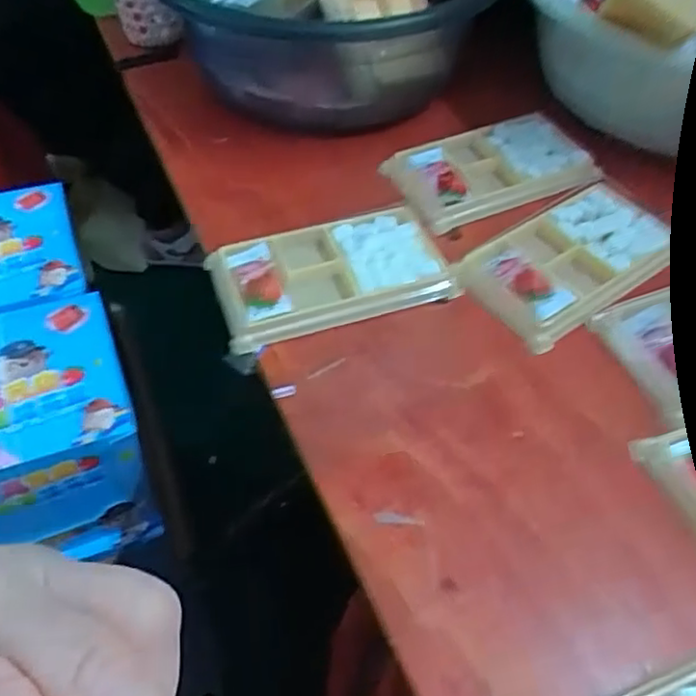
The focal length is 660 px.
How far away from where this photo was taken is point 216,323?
1.239m

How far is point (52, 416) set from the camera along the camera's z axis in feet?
1.629

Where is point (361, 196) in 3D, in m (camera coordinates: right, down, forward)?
(0.010, -0.105, 0.458)

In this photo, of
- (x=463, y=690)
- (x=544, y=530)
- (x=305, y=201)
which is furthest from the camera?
(x=305, y=201)

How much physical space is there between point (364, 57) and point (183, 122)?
0.499 ft

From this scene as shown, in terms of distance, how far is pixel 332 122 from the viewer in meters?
0.489

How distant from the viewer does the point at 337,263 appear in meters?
0.405

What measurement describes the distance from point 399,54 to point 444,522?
0.310m

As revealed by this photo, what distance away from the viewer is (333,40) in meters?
0.418

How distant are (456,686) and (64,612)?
183mm

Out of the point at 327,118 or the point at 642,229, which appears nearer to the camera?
the point at 642,229

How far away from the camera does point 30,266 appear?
0.596m

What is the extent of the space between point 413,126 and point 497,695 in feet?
1.280

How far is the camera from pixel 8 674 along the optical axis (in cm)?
13.1

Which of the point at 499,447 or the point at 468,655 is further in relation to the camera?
the point at 499,447

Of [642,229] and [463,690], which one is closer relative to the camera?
[463,690]

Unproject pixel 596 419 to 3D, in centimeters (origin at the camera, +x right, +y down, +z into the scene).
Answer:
(13.4, 3.9, 35.9)

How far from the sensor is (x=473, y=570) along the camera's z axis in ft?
0.989

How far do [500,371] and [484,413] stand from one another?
2.9 cm

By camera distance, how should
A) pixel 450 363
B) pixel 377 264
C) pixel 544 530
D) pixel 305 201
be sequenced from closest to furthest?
pixel 544 530 → pixel 450 363 → pixel 377 264 → pixel 305 201

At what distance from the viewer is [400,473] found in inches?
12.92

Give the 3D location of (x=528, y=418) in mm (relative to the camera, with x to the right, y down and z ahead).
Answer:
(95, 37, 350)
